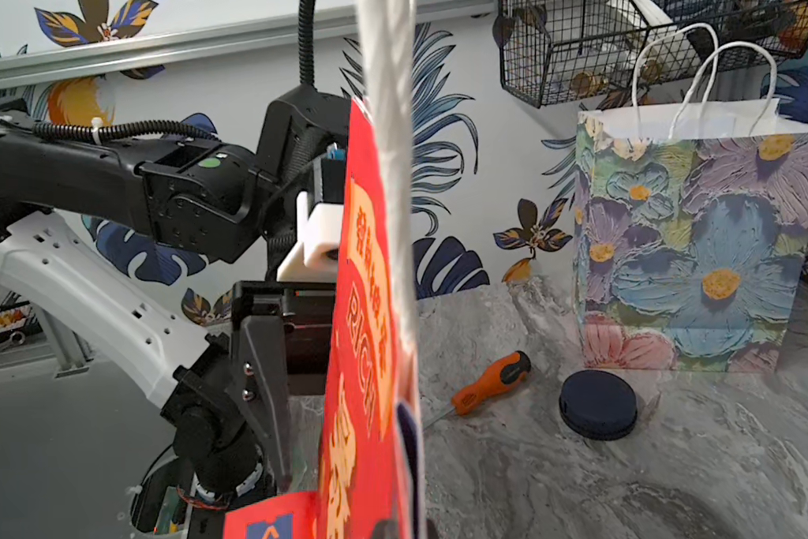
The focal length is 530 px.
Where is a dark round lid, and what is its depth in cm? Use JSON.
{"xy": [597, 402], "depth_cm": 57.7}
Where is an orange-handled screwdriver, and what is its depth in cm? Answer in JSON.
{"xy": [507, 372], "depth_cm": 63.3}
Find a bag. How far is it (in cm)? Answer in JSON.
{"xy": [697, 197], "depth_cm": 53.8}
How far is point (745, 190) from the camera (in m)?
0.526
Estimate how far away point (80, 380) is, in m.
0.738
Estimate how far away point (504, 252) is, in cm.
89.2
